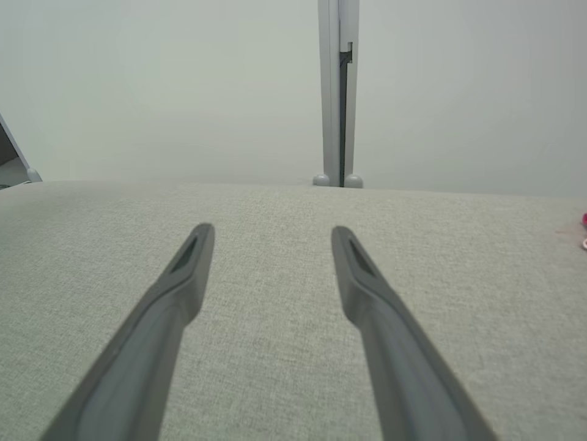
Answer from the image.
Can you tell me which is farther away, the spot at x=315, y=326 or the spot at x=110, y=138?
the spot at x=110, y=138
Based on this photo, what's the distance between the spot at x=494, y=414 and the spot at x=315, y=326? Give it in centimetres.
10 centimeters
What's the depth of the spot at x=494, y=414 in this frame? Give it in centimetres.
15 centimeters
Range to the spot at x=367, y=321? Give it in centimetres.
8 centimeters
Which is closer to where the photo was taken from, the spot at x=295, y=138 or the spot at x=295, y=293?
the spot at x=295, y=293
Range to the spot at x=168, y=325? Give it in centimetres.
7 centimeters
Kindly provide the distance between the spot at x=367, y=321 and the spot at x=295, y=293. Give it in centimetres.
15 centimeters
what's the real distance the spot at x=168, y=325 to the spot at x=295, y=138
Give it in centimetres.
61 centimeters
